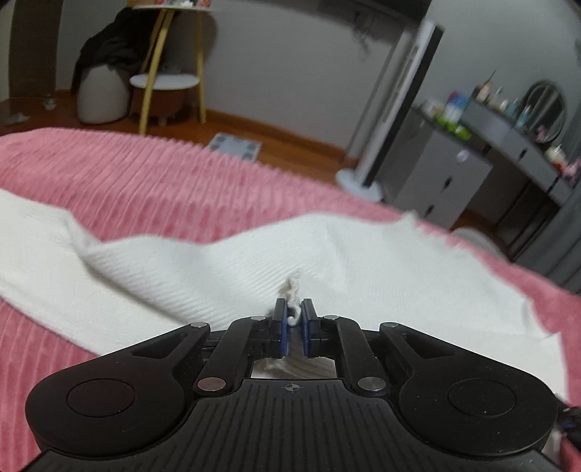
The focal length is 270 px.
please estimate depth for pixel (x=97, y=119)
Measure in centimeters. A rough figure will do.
111 cm

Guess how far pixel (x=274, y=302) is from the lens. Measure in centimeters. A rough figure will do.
17 cm

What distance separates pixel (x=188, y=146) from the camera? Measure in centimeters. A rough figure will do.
29 cm

